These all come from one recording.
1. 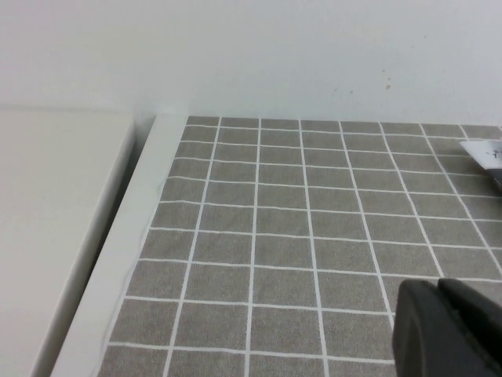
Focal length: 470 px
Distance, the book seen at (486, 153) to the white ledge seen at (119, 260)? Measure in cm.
37.9 cm.
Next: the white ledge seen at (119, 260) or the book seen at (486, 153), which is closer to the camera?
The white ledge.
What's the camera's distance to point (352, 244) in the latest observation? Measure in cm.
39.8 cm.
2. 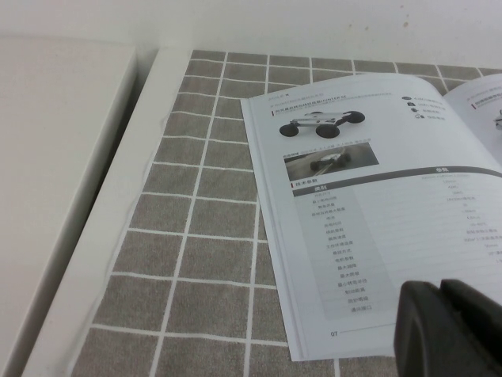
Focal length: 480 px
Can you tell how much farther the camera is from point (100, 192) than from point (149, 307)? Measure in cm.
7.8 cm.
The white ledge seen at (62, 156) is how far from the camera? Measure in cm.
39.6 cm.
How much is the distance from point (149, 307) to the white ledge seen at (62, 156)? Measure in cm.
17.5 cm.
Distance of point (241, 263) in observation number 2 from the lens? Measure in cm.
31.6 cm.
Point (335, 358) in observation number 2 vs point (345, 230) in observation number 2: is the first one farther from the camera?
No.
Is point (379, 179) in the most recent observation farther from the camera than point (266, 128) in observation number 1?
No.
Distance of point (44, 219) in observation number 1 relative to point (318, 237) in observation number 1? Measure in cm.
23.8 cm.
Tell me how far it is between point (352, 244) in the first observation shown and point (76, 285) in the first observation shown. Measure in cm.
22.2 cm.
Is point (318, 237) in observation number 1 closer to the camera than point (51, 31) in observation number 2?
Yes.
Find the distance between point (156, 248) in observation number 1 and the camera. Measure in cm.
38.4 cm.
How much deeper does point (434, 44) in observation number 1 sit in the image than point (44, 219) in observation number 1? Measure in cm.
11.9 cm.
